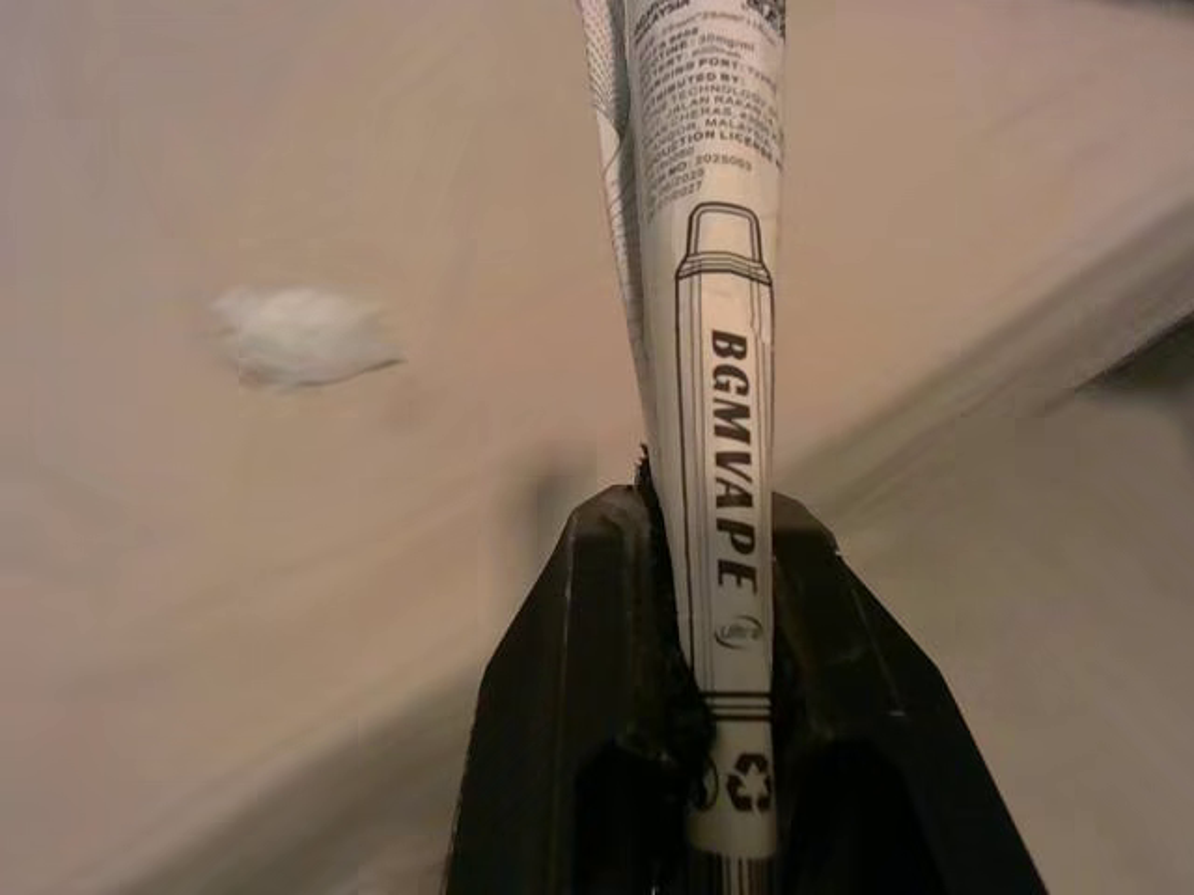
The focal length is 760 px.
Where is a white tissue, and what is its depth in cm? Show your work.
Position in the image: (288, 336)
Edge pixels: (222, 337), (383, 337)
Apparent span = 383 - 222 = 161 px
True span ≈ 8.1 cm
Distance from the camera = focal length * true span / apparent span = 760 * 8.1 / 161 = 38.2 cm
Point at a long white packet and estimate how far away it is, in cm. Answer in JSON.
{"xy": [685, 73], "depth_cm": 8.8}
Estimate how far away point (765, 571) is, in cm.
6.9
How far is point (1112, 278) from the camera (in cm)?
42.3
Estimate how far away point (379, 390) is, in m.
0.365
